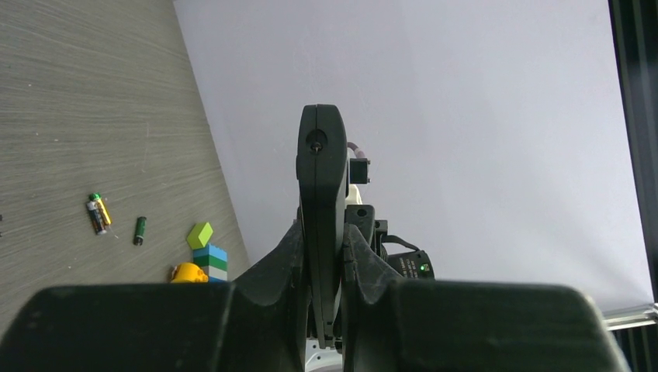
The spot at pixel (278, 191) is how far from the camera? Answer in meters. 0.833 m
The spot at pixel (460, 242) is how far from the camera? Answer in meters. 0.822 m
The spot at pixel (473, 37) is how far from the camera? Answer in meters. 0.748 m
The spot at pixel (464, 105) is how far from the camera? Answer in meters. 0.771 m
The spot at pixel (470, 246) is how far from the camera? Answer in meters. 0.822 m
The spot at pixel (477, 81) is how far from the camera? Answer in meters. 0.761 m
